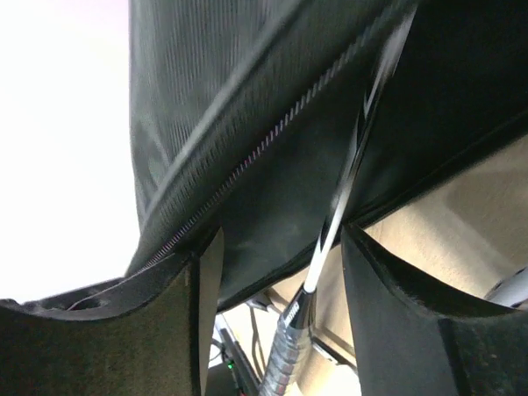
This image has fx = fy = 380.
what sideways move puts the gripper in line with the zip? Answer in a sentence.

Relative to the jaws, the side-to-side position of the zip is 16 millimeters to the right.

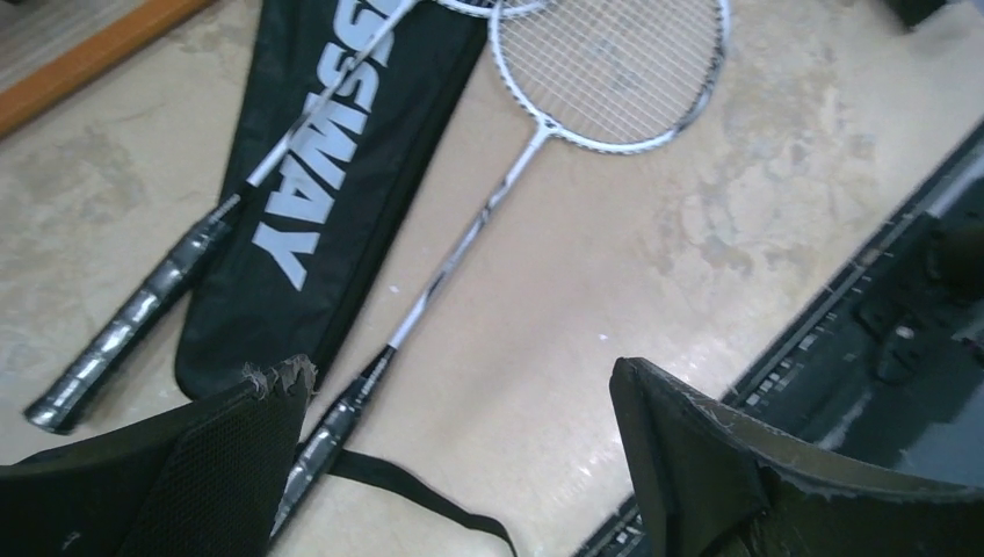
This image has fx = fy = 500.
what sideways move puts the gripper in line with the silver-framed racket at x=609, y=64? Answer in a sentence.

Relative to the jaws, the side-to-side position of the silver-framed racket at x=609, y=64 is 105 millimeters to the right.

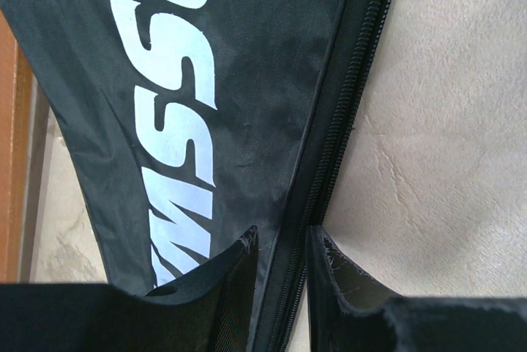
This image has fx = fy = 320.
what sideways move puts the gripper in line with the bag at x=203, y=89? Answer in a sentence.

Relative to the jaws, the side-to-side position of the bag at x=203, y=89 is 42 millimeters to the left.

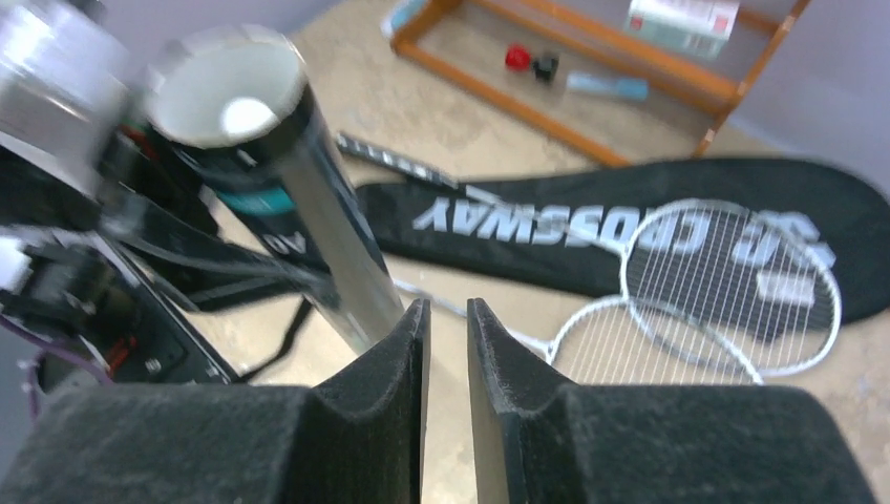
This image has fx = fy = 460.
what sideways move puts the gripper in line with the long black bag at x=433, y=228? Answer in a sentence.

Relative to the jaws, the side-to-side position of the long black bag is 24 millimeters to the left.

